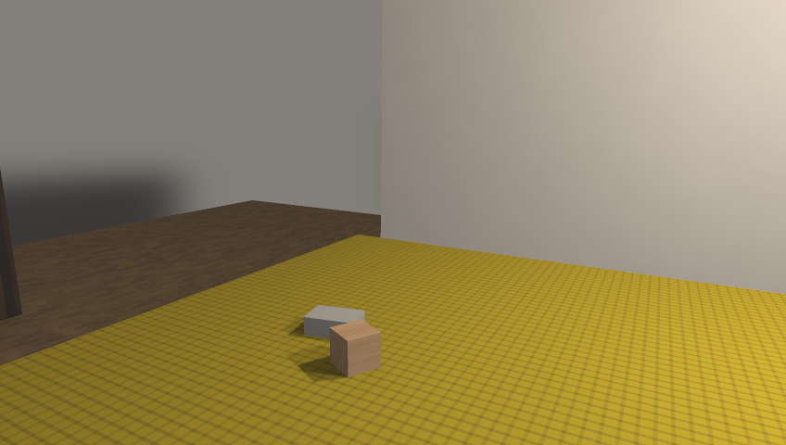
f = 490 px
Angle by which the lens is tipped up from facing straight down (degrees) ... 78
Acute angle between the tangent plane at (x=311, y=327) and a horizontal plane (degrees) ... 90
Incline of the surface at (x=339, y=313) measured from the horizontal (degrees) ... 0
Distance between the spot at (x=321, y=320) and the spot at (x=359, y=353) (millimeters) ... 88
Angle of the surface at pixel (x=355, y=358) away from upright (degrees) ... 0
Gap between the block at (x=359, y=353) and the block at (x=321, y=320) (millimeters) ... 26
